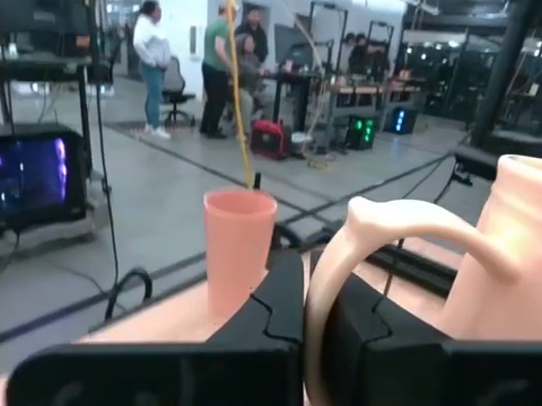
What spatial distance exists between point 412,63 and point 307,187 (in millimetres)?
3263

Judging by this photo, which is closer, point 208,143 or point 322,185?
point 322,185

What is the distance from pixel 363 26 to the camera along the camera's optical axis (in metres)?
5.112

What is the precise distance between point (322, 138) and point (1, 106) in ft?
11.349

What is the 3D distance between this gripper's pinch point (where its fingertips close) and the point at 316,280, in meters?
0.026

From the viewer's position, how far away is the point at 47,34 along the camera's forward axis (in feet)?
7.448

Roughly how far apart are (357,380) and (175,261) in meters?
2.161

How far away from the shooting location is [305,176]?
3.848 m

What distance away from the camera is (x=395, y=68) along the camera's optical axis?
5.416 m

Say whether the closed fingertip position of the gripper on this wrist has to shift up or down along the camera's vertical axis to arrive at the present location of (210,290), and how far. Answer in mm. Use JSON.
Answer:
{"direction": "down", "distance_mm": 77}

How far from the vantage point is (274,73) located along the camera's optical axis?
14.731 ft

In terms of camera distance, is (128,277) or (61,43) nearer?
(128,277)

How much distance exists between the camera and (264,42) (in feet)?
14.813

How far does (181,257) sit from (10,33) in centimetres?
168.1

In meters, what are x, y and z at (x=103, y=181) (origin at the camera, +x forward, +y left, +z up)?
(2.682, 1.230, 0.161)

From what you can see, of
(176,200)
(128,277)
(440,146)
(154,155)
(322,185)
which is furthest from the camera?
(440,146)

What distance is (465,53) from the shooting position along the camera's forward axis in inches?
206.23

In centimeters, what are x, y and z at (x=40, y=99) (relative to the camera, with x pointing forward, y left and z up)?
(269.4, 170.7, 76.3)

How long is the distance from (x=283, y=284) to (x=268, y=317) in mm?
16

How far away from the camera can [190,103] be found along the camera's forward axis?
531.1 centimetres

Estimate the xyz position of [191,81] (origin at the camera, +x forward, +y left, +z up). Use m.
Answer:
(5.053, 1.097, 1.672)

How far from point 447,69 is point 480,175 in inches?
205.47

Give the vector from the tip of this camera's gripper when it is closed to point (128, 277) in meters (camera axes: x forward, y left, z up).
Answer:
(1.345, 0.580, -0.280)

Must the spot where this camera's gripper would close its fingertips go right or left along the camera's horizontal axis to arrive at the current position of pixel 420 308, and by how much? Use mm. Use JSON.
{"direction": "right", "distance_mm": 210}

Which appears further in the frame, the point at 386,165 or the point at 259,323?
the point at 386,165

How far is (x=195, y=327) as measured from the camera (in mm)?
384

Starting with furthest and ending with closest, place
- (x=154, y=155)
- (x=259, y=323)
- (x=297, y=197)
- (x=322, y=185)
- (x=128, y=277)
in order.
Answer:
(x=154, y=155), (x=322, y=185), (x=297, y=197), (x=128, y=277), (x=259, y=323)
